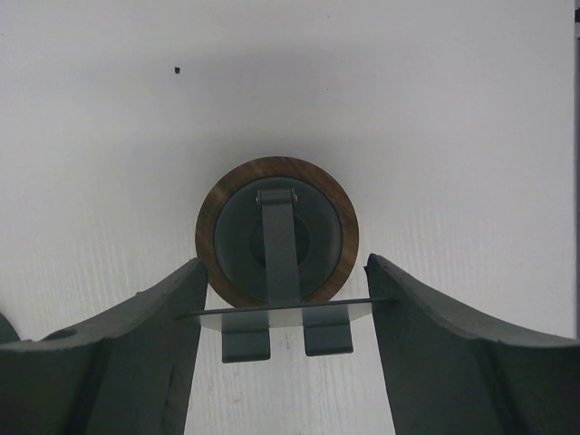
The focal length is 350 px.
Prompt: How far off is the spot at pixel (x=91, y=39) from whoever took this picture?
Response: 8.2 inches

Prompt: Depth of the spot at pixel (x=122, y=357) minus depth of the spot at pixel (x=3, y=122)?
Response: -5.4 inches

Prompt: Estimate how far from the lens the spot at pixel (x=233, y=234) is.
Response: 7.6 inches

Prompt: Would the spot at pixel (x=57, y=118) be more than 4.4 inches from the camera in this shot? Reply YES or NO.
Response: YES

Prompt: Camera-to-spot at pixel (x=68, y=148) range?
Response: 8.4 inches

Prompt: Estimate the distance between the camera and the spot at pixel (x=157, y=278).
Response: 8.7 inches

